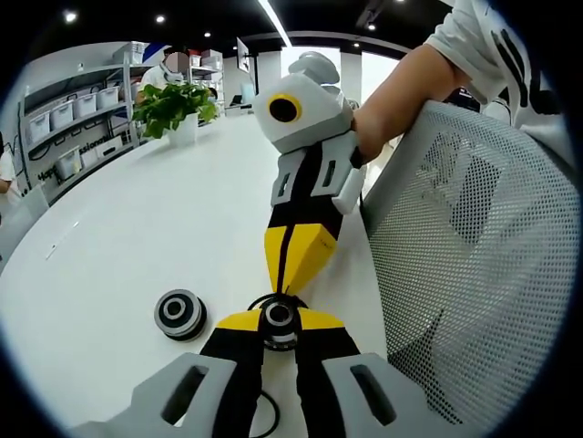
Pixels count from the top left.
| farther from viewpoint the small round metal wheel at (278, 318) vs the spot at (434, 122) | the spot at (434, 122) |
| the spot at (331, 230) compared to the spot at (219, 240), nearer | the spot at (331, 230) |
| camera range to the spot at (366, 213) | 26.6 cm |
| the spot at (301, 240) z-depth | 12.0 cm |
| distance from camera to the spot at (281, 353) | 11.4 cm |
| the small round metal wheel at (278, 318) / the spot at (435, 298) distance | 13.2 cm |
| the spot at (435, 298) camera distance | 11.9 cm |
